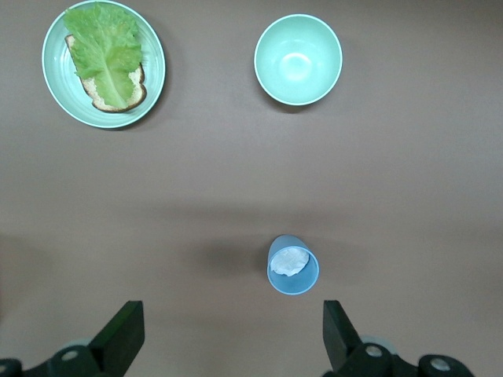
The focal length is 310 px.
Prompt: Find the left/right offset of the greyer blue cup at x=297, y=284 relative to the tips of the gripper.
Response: Maybe 8.3 cm to the right.

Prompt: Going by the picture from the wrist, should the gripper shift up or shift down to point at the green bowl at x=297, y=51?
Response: It's up.

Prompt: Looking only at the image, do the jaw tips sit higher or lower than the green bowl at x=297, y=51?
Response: The jaw tips are lower in the image.

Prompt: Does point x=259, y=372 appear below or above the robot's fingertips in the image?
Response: Point x=259, y=372 appears below the robot's fingertips in the image.

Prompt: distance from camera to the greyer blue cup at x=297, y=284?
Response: 51.1 cm, roughly.

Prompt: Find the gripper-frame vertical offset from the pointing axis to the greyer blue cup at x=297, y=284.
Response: Shift 12.4 cm down.

